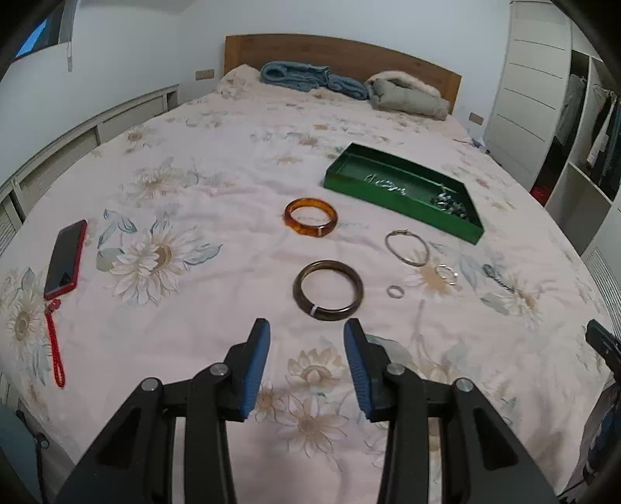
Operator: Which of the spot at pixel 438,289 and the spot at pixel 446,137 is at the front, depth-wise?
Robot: spot at pixel 438,289
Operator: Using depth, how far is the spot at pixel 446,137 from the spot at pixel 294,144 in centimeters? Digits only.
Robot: 100.5
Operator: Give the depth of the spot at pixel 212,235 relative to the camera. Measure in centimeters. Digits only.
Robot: 29.8
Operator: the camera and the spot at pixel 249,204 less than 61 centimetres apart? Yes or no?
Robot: Yes.
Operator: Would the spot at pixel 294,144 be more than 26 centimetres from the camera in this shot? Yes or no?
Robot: Yes.
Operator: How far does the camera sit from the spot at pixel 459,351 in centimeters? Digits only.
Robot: 21.2
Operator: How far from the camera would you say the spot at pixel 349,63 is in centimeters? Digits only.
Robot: 128.3
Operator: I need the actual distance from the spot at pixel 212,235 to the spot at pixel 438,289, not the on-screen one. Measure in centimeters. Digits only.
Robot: 30.3
